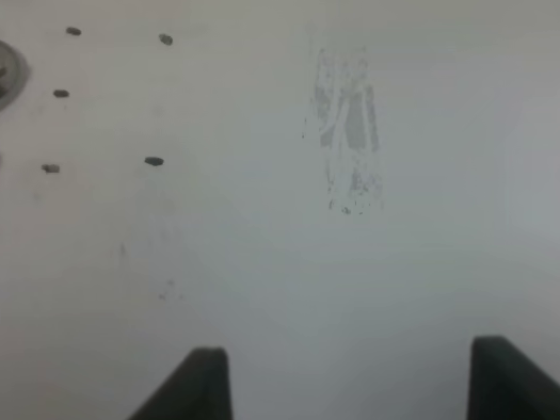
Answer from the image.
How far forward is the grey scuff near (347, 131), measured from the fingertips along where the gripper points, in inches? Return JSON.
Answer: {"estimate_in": 14.5}
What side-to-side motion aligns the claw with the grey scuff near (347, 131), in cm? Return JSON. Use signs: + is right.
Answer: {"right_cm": 2.0}
